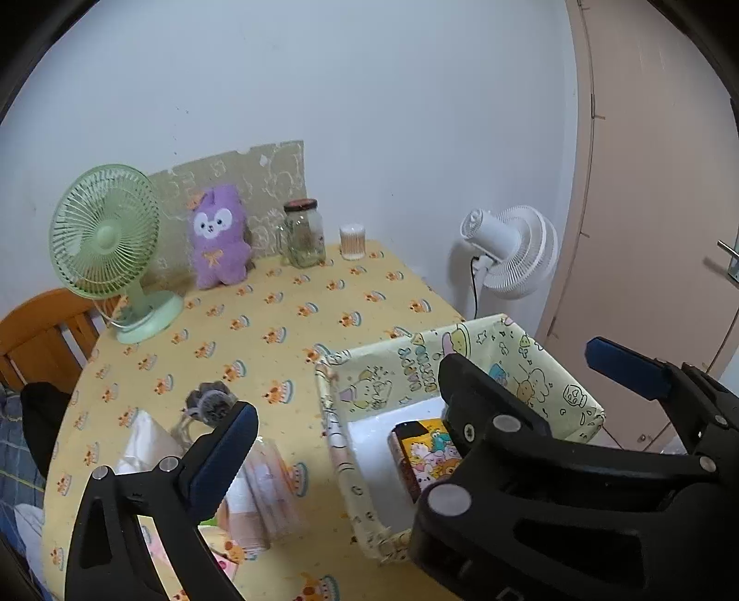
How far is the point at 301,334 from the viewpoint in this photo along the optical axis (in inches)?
16.10

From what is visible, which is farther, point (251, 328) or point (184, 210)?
point (184, 210)

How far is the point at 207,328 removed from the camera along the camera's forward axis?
0.42 metres

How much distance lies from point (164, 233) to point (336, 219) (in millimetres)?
440

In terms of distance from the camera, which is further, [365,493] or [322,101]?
[322,101]

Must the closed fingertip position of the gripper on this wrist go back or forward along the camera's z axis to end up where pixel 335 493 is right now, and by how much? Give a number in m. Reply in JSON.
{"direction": "forward", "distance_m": 0.090}

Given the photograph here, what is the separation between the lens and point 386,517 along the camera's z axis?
0.635ft

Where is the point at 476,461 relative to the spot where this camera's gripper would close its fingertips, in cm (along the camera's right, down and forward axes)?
(2.3, -0.4, -7.5)

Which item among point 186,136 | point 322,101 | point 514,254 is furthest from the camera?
point 514,254

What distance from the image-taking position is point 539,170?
2.660 ft

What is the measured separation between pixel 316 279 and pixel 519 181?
2.607ft

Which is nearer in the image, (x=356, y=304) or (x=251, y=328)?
(x=251, y=328)

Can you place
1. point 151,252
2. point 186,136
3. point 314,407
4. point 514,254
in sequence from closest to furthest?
point 314,407, point 151,252, point 186,136, point 514,254

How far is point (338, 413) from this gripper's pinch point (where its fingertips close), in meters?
0.07

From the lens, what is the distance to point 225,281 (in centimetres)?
54.1

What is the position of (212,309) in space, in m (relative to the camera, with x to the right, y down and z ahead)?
(-0.300, -0.025, 0.474)

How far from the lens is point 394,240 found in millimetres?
777

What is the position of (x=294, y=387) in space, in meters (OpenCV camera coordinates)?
(-0.093, 0.077, 0.326)

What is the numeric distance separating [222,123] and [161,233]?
29.3 centimetres

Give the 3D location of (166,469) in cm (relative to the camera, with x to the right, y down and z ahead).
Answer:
(-6.3, 4.5, 6.1)

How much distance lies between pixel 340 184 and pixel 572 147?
3.226 ft

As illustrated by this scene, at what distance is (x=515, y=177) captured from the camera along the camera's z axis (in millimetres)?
798

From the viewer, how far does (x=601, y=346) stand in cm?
11.9

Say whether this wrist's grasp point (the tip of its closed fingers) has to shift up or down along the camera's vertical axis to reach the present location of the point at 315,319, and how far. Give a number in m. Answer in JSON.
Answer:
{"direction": "up", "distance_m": 0.041}

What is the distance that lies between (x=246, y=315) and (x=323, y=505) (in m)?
0.34

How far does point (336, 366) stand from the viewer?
0.749 feet

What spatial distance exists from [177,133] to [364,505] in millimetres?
724
